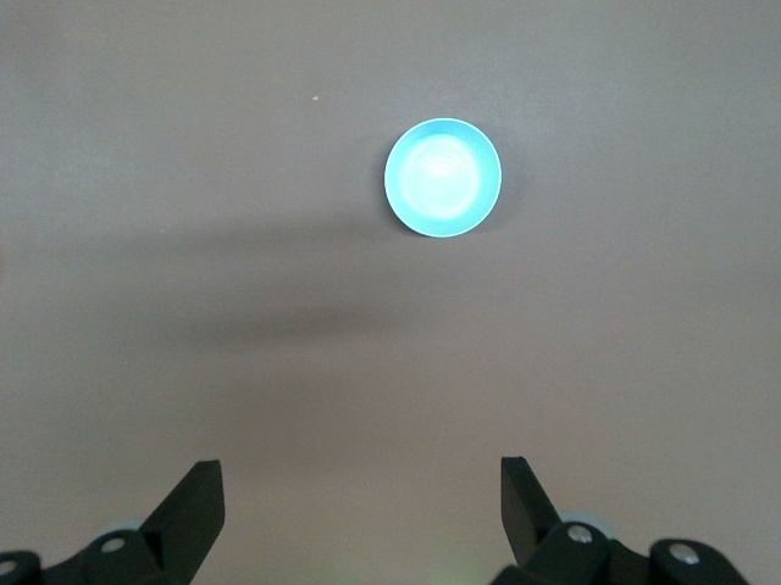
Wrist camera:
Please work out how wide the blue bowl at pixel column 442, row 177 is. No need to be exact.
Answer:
13 cm wide.
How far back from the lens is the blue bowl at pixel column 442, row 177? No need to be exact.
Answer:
Estimated at 52 cm.
